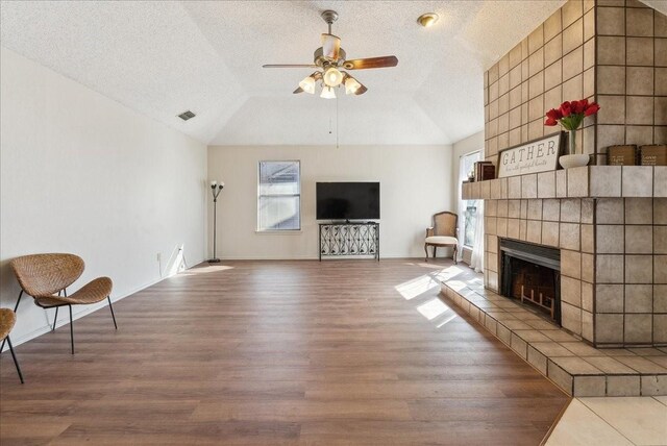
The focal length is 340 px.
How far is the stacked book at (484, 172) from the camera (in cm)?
365.8
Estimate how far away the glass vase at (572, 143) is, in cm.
239.5
